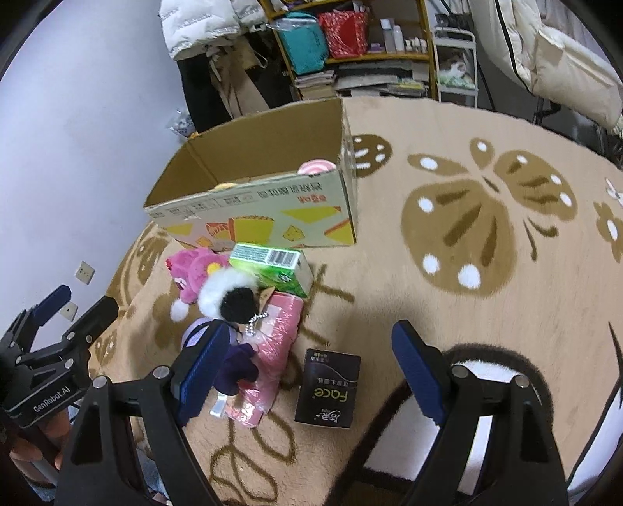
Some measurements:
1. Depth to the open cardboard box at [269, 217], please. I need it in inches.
approx. 9.2 in
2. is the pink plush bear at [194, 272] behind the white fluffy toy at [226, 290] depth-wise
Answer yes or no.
yes
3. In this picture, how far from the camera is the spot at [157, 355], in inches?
approx. 9.7 in
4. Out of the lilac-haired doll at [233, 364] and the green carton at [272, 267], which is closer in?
the lilac-haired doll
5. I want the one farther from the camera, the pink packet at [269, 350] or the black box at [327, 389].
the pink packet
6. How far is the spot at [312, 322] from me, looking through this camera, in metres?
approx. 0.230 m
